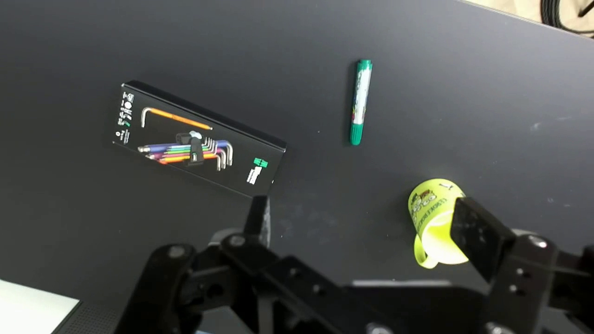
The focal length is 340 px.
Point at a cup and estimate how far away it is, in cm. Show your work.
Location: (426, 203)
Edges: (435, 178), (439, 263)
Size in the image = sqrt((439 - 435)^2 + (263 - 178)^2) = 85 px
Real size: about 12.4 cm
Distance from the camera = focal length * real size / size in the image = 340 * 12.4 / 85 = 49.6 cm
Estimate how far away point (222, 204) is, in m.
0.572
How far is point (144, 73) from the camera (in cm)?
49.2
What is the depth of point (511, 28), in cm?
43.3
